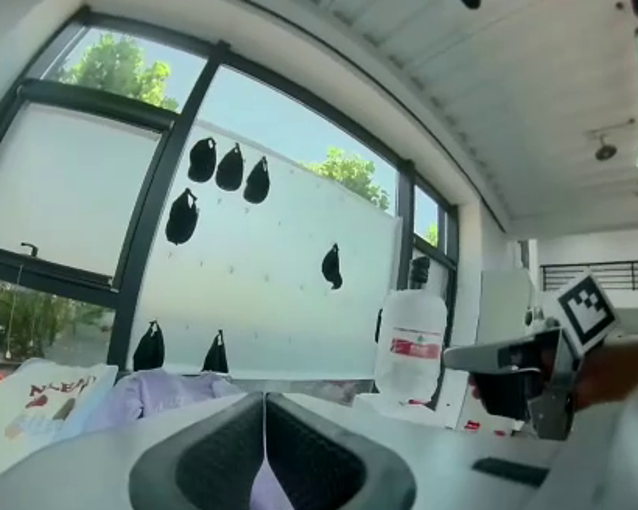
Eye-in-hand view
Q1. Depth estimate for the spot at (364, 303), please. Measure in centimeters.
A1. Approximately 160.1 centimeters.

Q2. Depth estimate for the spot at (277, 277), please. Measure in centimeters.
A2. Approximately 121.4 centimeters.

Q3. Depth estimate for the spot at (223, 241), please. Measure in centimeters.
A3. Approximately 104.8 centimeters.

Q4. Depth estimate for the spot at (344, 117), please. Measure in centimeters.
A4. Approximately 163.6 centimeters.

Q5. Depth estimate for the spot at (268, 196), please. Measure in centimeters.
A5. Approximately 123.0 centimeters.

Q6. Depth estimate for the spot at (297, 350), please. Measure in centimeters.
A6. Approximately 124.8 centimeters.

